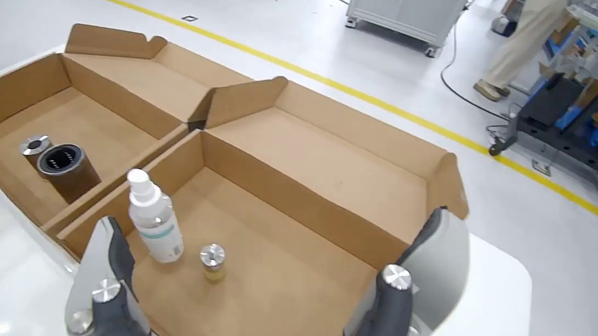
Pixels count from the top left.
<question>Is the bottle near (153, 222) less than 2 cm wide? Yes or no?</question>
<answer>No</answer>
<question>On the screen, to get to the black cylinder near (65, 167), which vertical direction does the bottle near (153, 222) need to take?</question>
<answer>Up</answer>
